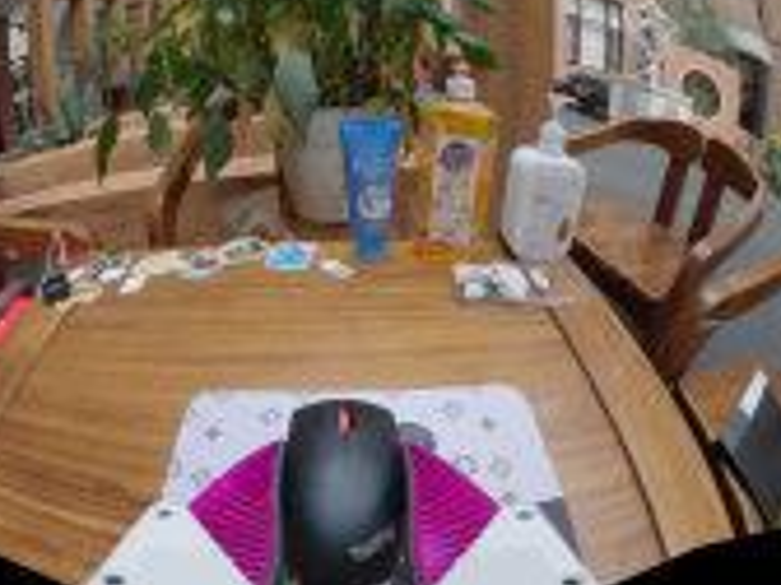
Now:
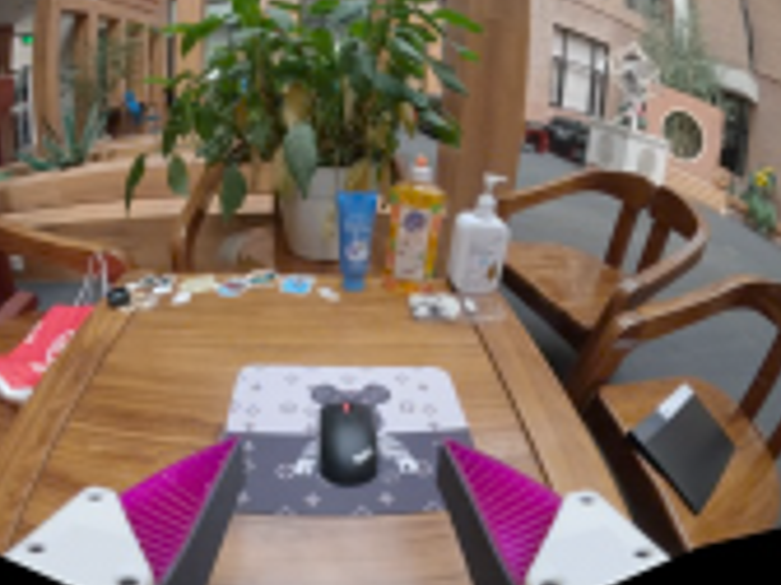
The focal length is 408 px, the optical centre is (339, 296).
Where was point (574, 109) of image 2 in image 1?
[591, 67]
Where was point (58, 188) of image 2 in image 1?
[52, 168]
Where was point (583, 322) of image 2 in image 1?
[651, 294]
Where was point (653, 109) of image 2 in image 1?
[671, 66]
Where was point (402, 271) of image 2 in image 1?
[440, 231]
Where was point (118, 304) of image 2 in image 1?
[55, 297]
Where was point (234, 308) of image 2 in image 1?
[199, 295]
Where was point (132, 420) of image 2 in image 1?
[39, 481]
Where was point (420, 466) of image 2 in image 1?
hidden
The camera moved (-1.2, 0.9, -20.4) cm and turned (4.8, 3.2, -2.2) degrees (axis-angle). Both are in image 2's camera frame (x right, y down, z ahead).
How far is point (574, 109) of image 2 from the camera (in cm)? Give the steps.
In image 1: (591, 67)
Lens distortion: too large to triangulate
Estimated depth ~ 631.9 cm
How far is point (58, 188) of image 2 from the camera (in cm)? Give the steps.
In image 1: (52, 168)
Lens distortion: too large to triangulate
Estimated depth ~ 197.1 cm
